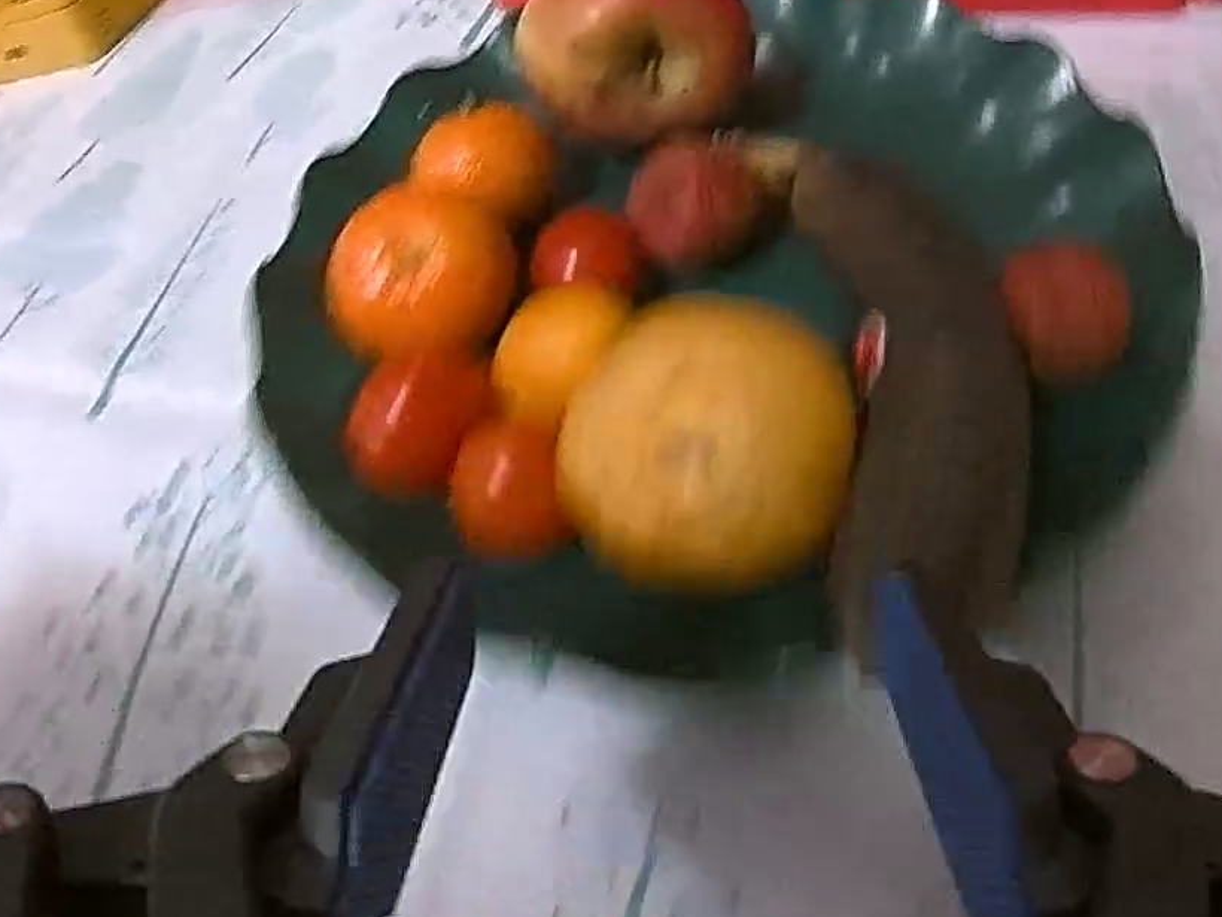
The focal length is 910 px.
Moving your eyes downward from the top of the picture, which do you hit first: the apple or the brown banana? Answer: the apple
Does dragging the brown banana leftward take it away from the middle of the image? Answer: no
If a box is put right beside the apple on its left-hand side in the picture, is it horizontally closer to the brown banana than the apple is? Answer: no
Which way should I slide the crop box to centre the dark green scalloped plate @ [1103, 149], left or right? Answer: right
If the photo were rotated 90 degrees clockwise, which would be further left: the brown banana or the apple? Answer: the brown banana
